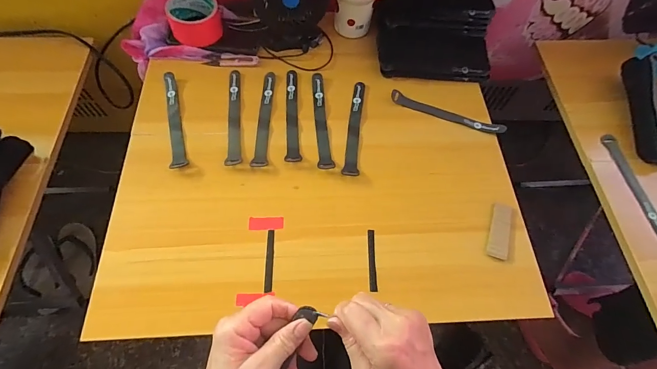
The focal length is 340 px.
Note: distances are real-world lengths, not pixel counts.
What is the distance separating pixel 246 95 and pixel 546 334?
3.324ft

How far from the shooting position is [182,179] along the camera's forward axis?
50.0 cm

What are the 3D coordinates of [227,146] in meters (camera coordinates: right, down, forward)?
(-0.160, -0.061, 0.534)

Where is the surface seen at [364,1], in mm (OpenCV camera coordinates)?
(62, -312, 575)

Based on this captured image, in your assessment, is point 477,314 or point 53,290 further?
point 53,290

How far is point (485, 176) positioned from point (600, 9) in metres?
0.50

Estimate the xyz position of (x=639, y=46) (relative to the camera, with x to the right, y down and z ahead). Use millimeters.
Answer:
(656, -291, 710)

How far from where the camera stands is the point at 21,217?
0.52 metres

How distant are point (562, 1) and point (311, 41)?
20.44 inches

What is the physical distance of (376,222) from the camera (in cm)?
48.8

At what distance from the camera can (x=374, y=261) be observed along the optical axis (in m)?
0.46

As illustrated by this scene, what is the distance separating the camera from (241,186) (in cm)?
50.1

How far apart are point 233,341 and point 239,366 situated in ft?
0.07

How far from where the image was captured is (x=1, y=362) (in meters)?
0.88

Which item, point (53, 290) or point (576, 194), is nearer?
point (53, 290)

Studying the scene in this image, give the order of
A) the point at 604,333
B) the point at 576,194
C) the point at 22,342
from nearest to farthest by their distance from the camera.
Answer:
1. the point at 604,333
2. the point at 22,342
3. the point at 576,194

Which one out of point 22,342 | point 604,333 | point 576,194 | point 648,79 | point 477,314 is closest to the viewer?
point 477,314

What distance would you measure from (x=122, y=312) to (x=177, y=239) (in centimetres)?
10.6

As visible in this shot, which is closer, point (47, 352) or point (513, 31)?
point (513, 31)

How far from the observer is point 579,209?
1.09 metres

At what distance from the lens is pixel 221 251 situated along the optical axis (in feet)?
1.52

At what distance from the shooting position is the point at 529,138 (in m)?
1.24

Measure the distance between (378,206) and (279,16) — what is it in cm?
38.9
